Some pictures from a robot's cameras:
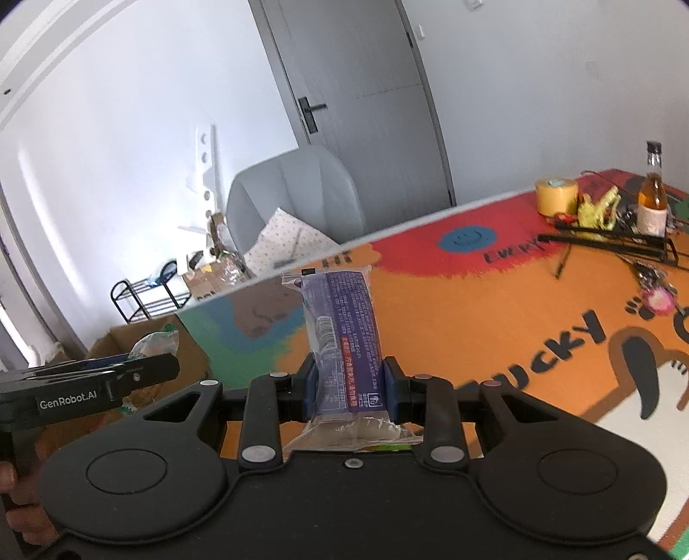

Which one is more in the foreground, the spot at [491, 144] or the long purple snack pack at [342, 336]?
long purple snack pack at [342, 336]
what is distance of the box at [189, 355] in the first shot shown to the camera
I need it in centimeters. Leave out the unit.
32.3
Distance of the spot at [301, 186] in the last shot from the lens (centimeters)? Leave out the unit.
111.3
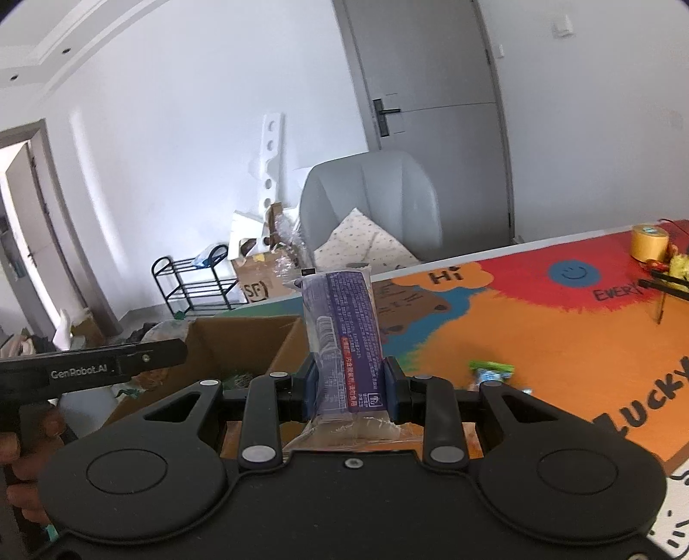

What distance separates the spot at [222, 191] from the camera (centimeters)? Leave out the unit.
191.2
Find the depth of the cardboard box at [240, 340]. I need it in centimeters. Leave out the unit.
34.4
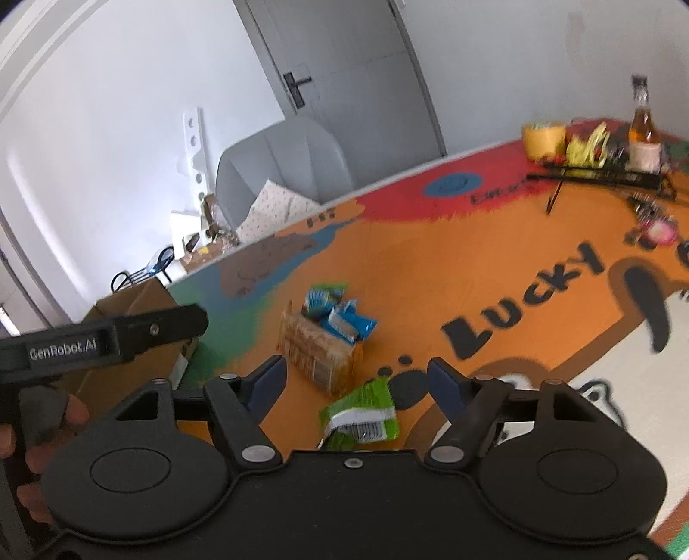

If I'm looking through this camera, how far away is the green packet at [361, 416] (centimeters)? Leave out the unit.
16.6
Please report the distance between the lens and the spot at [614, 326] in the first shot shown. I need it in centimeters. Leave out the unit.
24.5
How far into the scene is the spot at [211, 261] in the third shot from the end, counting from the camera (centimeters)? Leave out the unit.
184.5
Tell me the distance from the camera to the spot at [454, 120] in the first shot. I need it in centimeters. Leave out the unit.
157.8
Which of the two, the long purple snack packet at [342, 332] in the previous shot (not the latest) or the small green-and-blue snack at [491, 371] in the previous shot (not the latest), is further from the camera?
small green-and-blue snack
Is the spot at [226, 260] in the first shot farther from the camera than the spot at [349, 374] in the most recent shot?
yes
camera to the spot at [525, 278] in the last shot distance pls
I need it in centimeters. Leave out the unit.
25.6
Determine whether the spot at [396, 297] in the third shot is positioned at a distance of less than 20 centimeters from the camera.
no
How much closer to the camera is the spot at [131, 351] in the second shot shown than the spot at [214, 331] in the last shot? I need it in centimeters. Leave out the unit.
22.3
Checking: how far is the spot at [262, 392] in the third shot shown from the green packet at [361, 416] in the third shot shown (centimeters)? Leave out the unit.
7.6
